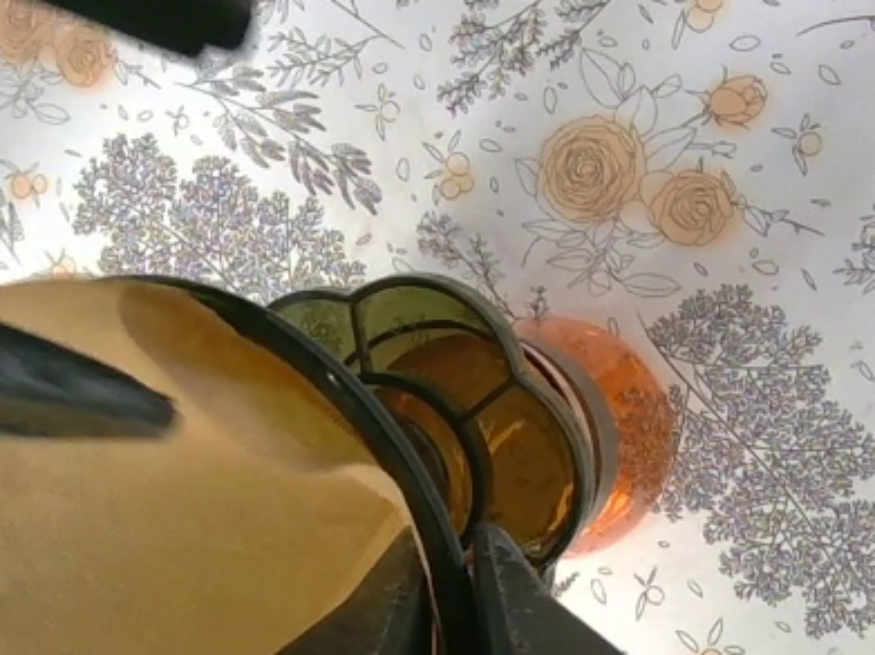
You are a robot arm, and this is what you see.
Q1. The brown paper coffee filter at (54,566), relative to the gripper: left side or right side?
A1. left

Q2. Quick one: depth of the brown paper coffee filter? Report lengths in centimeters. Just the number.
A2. 14.2

